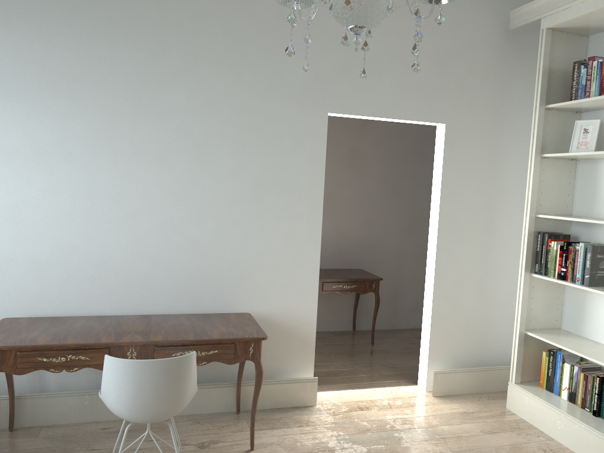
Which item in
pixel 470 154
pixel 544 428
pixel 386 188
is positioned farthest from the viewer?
pixel 386 188

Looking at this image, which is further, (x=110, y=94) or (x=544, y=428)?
(x=544, y=428)

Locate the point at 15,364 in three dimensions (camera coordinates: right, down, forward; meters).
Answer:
(-1.40, 0.68, 2.56)

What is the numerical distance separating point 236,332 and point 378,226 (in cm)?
287

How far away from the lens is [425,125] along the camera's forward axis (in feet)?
18.2

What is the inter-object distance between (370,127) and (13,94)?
3.35 meters

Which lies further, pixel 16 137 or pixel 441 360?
pixel 441 360

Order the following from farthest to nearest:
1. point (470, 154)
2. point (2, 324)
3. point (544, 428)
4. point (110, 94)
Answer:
point (470, 154) > point (544, 428) > point (110, 94) > point (2, 324)

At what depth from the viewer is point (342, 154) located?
17.4 ft

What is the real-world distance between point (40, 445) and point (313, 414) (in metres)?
1.62

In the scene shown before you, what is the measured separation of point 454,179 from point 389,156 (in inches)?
65.4

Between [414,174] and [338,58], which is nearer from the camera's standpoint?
[338,58]

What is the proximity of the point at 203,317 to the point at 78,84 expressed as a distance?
158cm

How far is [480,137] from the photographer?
388cm

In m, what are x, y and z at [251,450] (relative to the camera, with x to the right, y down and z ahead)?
(-0.29, 1.27, 2.96)

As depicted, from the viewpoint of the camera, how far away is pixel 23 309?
122 inches

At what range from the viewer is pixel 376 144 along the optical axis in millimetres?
5401

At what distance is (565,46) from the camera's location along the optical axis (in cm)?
355

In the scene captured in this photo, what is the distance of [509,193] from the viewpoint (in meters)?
4.00

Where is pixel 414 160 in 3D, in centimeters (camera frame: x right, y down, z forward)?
(119, -70, 554)

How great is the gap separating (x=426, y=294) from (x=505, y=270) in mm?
659

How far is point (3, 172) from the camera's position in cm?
301

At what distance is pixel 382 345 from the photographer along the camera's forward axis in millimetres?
5059
